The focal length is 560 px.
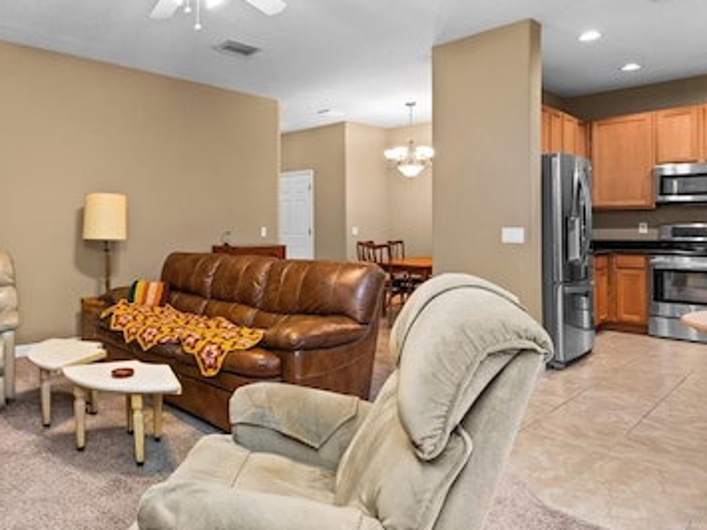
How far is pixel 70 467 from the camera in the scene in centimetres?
253

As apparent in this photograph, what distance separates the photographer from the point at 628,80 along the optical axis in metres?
6.71

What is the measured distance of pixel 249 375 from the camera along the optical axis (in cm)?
302

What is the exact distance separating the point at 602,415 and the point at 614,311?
3218 millimetres

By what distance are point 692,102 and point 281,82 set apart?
4.38m

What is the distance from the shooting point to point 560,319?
486cm

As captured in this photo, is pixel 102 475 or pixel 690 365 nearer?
pixel 102 475

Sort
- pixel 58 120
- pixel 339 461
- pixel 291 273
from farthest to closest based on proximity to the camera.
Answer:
pixel 58 120 → pixel 291 273 → pixel 339 461

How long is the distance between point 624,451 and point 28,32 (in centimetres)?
500

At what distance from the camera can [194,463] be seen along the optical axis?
5.40ft

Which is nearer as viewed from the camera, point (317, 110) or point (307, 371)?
point (307, 371)

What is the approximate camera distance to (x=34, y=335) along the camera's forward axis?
4528 millimetres

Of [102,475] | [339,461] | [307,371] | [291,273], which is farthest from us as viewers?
[291,273]

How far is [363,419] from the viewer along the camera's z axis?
1.86 m

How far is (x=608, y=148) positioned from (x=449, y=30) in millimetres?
3113

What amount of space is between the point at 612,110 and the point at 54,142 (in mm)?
6261

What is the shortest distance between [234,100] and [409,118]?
9.68 ft

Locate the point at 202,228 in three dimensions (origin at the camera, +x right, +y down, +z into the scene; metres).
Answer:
(-1.72, -0.41, 6.02)

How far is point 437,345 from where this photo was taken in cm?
127

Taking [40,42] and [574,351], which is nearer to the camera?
[40,42]

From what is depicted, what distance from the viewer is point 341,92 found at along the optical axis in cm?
662

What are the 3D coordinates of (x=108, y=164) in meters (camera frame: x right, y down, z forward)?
(-2.40, -0.99, 5.05)

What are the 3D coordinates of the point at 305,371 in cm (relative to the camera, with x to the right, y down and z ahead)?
(-29, 59, 317)
